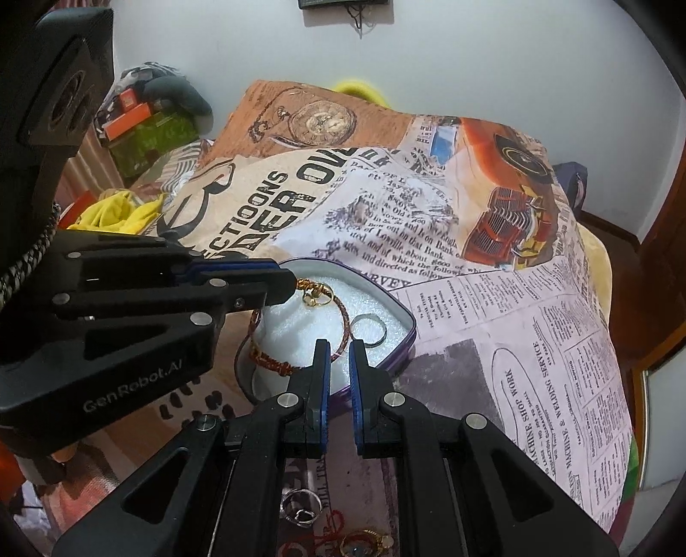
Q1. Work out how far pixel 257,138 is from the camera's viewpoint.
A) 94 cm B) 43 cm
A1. B) 43 cm

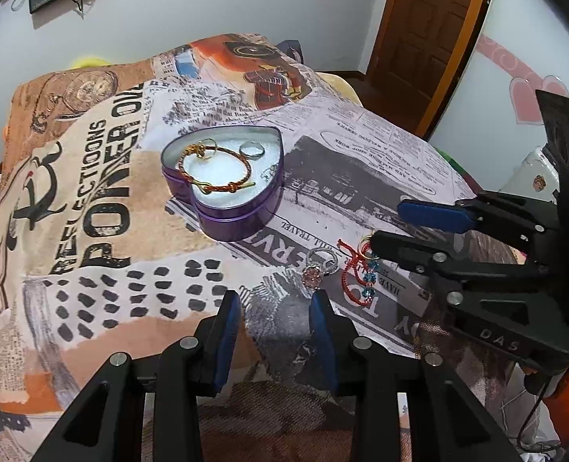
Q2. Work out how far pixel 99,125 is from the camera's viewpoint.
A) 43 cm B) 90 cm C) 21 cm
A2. C) 21 cm

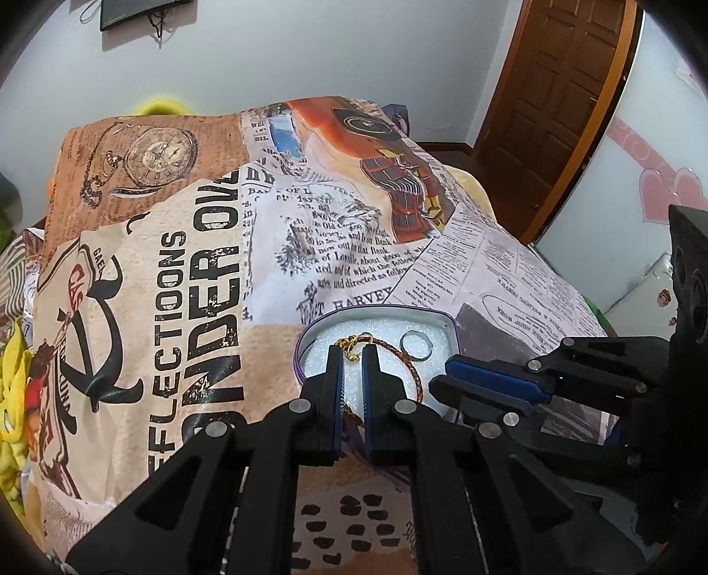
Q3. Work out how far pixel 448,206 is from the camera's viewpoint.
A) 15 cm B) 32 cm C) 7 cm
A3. B) 32 cm

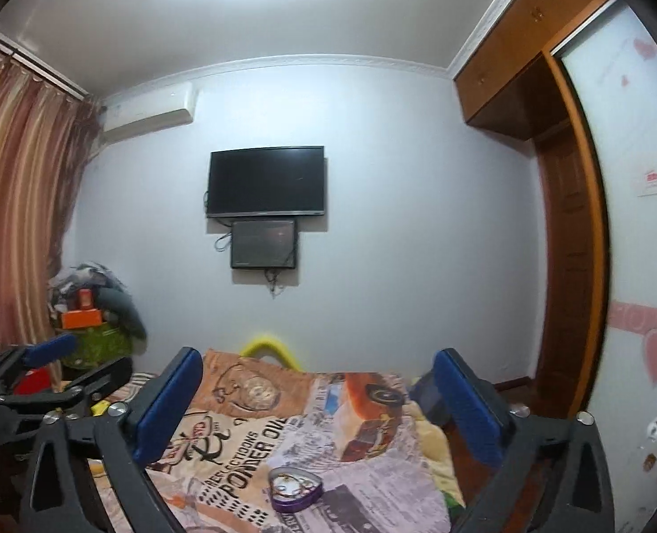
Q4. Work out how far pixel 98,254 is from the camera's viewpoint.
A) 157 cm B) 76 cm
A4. A) 157 cm

